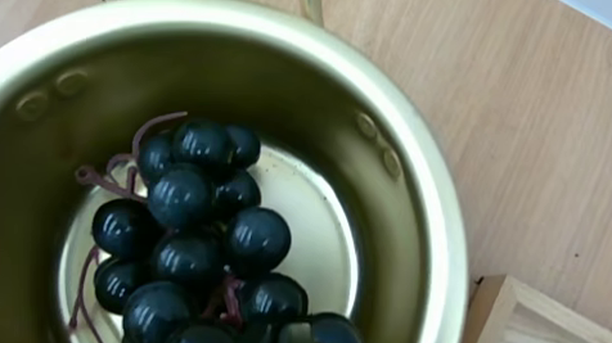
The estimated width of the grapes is 0.020 m.
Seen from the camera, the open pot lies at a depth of 0.149 m.
